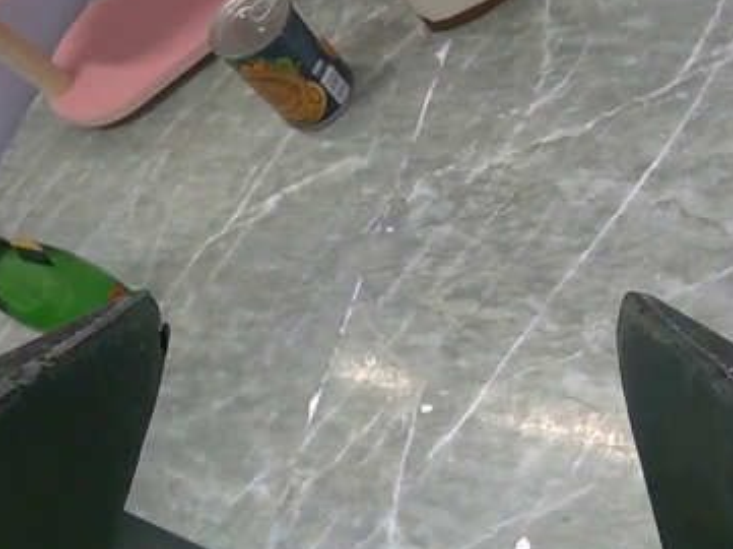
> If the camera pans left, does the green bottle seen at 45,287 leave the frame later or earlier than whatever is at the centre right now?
later
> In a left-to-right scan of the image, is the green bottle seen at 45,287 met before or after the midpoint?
before
